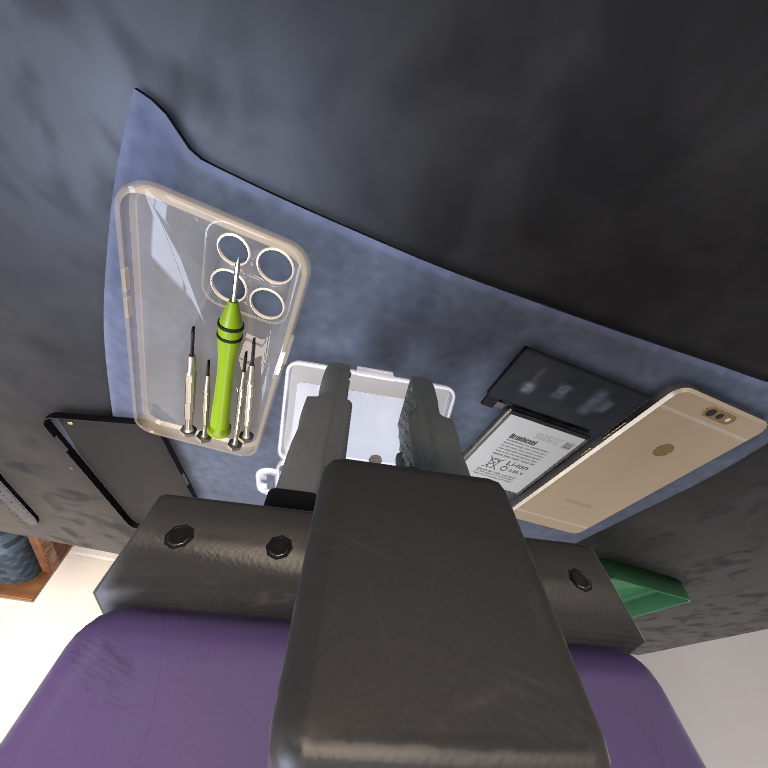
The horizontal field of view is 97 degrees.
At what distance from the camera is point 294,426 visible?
19.4 cm

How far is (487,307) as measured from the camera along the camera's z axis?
161mm

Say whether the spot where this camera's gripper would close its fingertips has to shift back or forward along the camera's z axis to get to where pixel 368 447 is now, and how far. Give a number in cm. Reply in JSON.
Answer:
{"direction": "forward", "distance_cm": 4.3}

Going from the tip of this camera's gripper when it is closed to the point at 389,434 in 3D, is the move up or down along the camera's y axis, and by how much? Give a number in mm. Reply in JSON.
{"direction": "down", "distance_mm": 25}

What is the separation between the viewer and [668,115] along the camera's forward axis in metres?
0.115

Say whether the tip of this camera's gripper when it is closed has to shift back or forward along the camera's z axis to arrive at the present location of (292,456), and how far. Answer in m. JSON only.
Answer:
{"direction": "back", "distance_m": 0.063}

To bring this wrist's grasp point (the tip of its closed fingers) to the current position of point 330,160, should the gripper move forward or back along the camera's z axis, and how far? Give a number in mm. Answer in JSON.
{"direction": "back", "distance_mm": 32}

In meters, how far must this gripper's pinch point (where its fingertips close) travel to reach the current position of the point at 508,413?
0.091

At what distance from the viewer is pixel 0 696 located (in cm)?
157.8

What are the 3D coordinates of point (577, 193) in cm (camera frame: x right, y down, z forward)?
(7.6, -7.4, 13.2)

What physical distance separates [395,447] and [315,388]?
0.059 m

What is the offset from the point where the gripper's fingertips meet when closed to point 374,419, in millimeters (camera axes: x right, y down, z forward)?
(-2, 15, 37)

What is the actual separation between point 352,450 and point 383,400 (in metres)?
0.037

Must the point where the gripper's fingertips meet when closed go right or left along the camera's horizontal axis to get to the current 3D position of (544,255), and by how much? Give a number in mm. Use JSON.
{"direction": "right", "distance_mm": 74}

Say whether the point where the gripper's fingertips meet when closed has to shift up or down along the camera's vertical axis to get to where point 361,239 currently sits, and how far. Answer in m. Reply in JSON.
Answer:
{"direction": "up", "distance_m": 0.066}

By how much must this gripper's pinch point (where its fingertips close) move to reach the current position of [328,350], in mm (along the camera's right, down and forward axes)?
(-26, -23, 23)

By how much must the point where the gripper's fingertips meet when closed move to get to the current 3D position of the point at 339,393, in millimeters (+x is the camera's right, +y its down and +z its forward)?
(-13, -2, -30)

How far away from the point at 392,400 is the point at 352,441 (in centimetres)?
3.5

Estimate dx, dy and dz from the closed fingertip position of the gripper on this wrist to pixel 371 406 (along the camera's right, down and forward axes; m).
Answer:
(-0.003, 0.008, 0.034)

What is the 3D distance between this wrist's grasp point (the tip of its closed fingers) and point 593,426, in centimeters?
14.4
